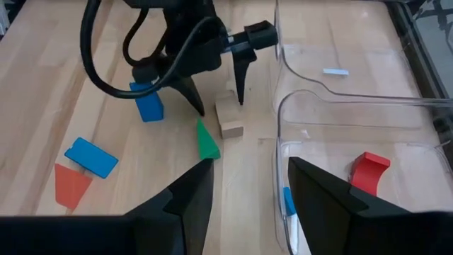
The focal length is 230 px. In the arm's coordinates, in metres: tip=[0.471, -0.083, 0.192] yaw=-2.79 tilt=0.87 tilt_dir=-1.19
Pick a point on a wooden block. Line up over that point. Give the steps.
Wooden block: pixel (228, 117)
Going straight down, the gripper lands at: (242, 222)
Offset right in the image ≈ -0.017 m
Offset up in the image ≈ 0.132 m
Image right, in the arm's axes = (cos(yaw), sin(yaw)) = (cos(-2.79), sin(-2.79)) = (-0.939, -0.344)
Image up, in the arm's axes = (-sin(yaw), cos(yaw)) = (0.344, -0.939)
Move = offset right · image right + offset up · image up = -0.017 · (-0.939, -0.344) + 0.132 · (0.344, -0.939) = (0.061, -0.118) m
Target = tip + move = (0.471, -0.083) + (0.061, -0.118) = (0.532, -0.201) m
Distance to move = √(0.061² + (-0.118)²) = 0.133 m
Lined up before the move (within 0.02 m)? 0.133 ≥ 0.02, so no
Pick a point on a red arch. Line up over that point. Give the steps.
Red arch: pixel (369, 170)
Going straight down, the gripper lands at: (242, 222)
Offset right in the image ≈ 0.155 m
Offset up in the image ≈ 0.055 m
Image right, in the arm's axes = (cos(yaw), sin(yaw)) = (cos(-2.79), sin(-2.79)) = (-0.939, -0.344)
Image up, in the arm's axes = (-sin(yaw), cos(yaw)) = (0.344, -0.939)
Move = offset right · image right + offset up · image up = 0.155 · (-0.939, -0.344) + 0.055 · (0.344, -0.939) = (-0.127, -0.105) m
Target = tip + move = (0.471, -0.083) + (-0.127, -0.105) = (0.344, -0.188) m
Distance to move = √((-0.127)² + (-0.105)²) = 0.165 m
Lined up before the move (within 0.02 m)? 0.165 ≥ 0.02, so no
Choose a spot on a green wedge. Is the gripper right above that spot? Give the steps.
Green wedge: pixel (207, 142)
Going straight down, the gripper lands at: (242, 222)
Offset right in the image ≈ -0.043 m
Offset up in the image ≈ 0.091 m
Image right, in the arm's axes = (cos(yaw), sin(yaw)) = (cos(-2.79), sin(-2.79)) = (-0.939, -0.344)
Image up, in the arm's axes = (-sin(yaw), cos(yaw)) = (0.344, -0.939)
Move = offset right · image right + offset up · image up = -0.043 · (-0.939, -0.344) + 0.091 · (0.344, -0.939) = (0.072, -0.071) m
Target = tip + move = (0.471, -0.083) + (0.072, -0.071) = (0.543, -0.154) m
Distance to move = √(0.072² + (-0.071)²) = 0.101 m
Lined up (within 0.02 m)? 0.101 ≥ 0.02, so no
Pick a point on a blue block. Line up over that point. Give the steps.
Blue block: pixel (147, 105)
Going straight down, the gripper lands at: (242, 222)
Offset right in the image ≈ -0.127 m
Offset up in the image ≈ 0.147 m
Image right, in the arm's axes = (cos(yaw), sin(yaw)) = (cos(-2.79), sin(-2.79)) = (-0.939, -0.344)
Image up, in the arm's axes = (-sin(yaw), cos(yaw)) = (0.344, -0.939)
Move = offset right · image right + offset up · image up = -0.127 · (-0.939, -0.344) + 0.147 · (0.344, -0.939) = (0.170, -0.094) m
Target = tip + move = (0.471, -0.083) + (0.170, -0.094) = (0.641, -0.177) m
Distance to move = √(0.170² + (-0.094)²) = 0.194 m
Lined up before the move (within 0.02 m)? 0.194 ≥ 0.02, so no
